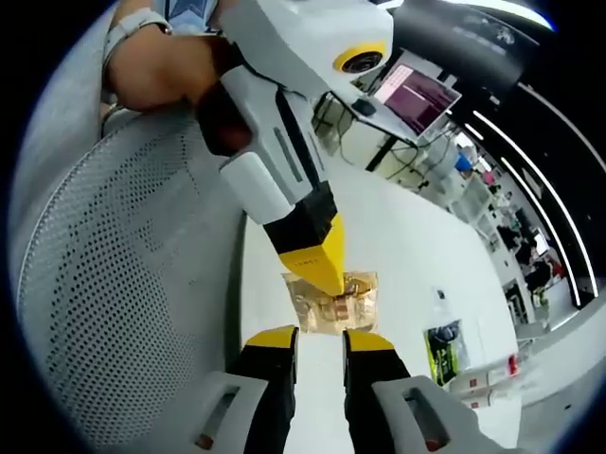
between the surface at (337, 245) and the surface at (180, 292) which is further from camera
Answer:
the surface at (180, 292)
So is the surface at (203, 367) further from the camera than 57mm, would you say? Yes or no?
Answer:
yes
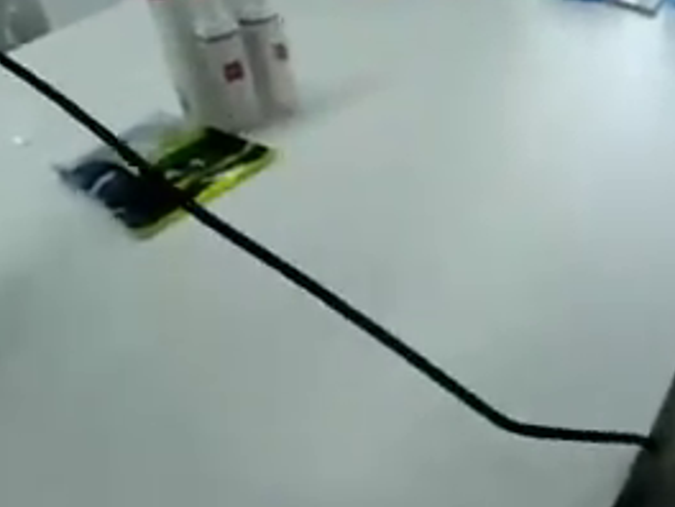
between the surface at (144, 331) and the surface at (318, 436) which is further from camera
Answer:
the surface at (144, 331)
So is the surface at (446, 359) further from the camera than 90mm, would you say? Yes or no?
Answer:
yes
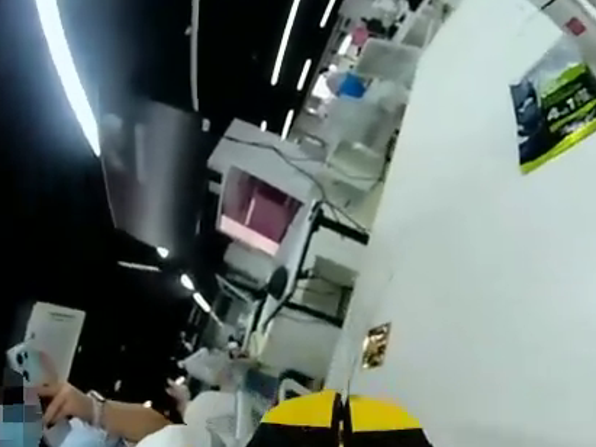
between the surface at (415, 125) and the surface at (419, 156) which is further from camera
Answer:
the surface at (415, 125)
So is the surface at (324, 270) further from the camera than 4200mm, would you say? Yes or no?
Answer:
no
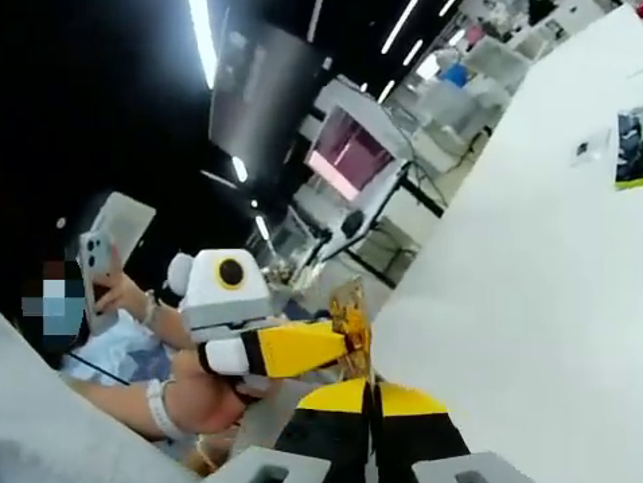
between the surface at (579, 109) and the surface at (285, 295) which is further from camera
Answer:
the surface at (285, 295)
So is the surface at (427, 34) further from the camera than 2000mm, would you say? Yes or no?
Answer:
yes
